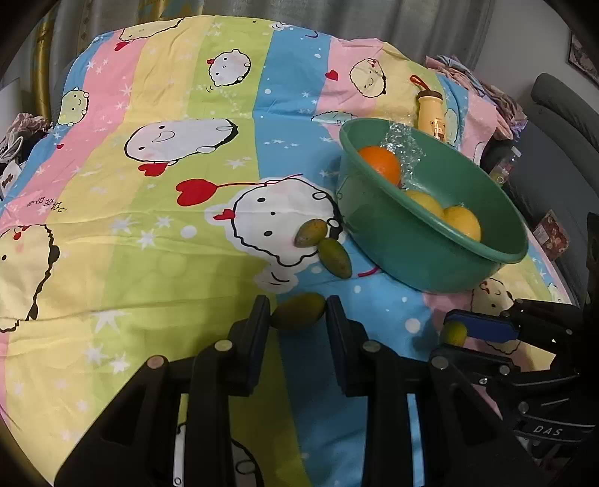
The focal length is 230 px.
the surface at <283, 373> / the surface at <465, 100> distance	773 mm
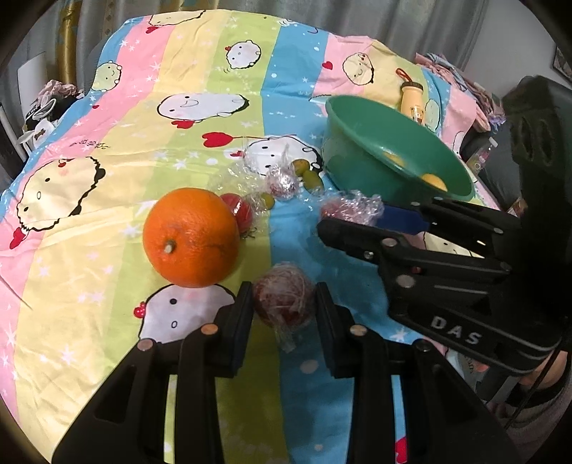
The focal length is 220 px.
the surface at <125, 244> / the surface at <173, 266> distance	75 mm
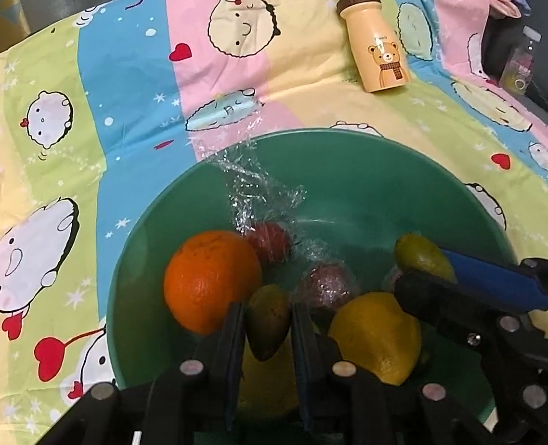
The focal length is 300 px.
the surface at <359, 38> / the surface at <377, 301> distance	336 mm
